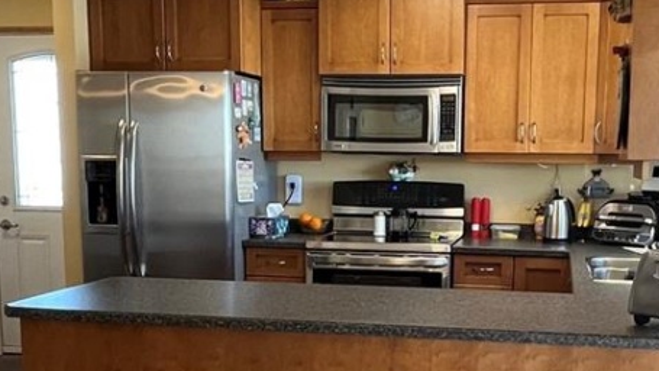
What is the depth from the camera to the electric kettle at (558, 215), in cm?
487.1
